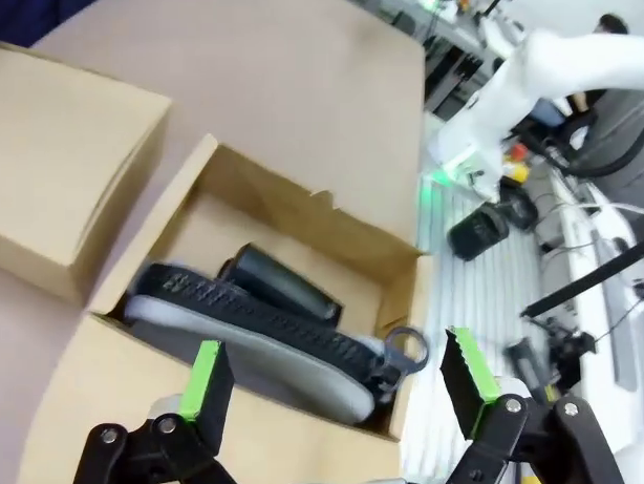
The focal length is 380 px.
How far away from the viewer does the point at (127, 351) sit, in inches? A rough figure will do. 8 inches
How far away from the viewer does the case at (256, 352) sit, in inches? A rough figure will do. 10 inches
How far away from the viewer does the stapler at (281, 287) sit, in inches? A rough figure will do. 12 inches
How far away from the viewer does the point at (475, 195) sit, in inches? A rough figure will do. 33 inches
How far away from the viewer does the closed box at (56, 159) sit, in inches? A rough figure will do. 9 inches
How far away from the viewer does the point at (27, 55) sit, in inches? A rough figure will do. 11 inches
